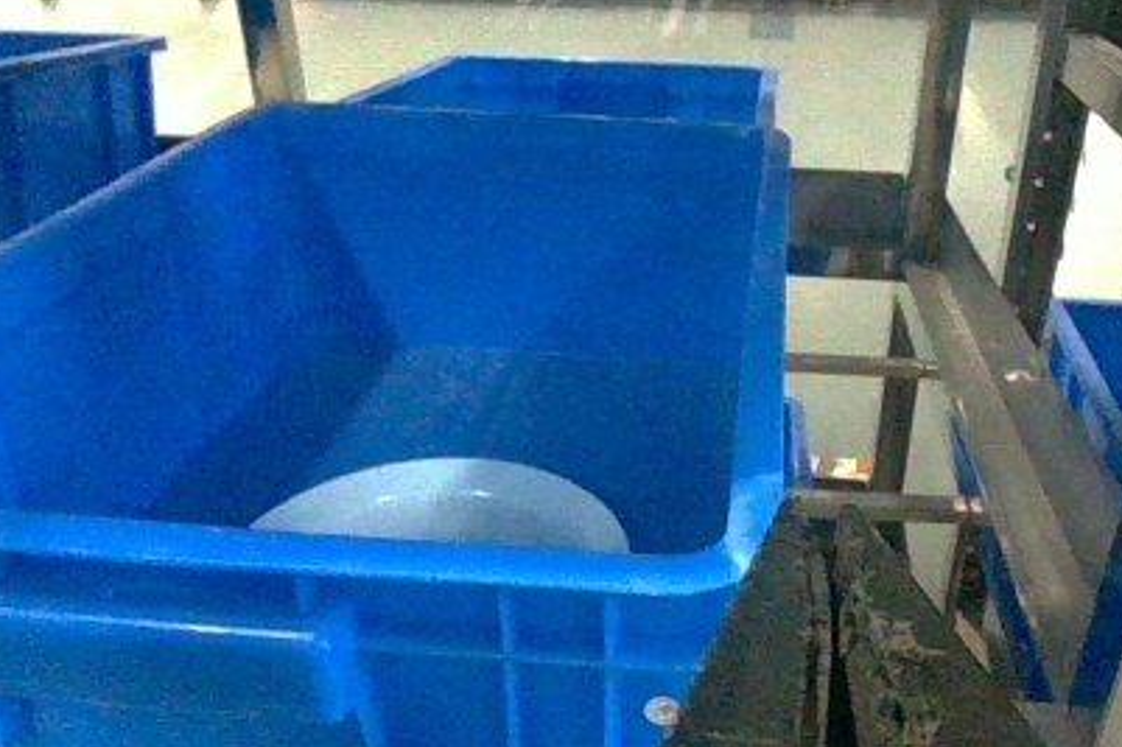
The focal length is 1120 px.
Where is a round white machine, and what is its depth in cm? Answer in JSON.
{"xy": [460, 499], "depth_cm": 56.5}
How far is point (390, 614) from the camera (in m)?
0.29
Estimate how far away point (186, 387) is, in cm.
60.0
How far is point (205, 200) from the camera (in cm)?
60.9
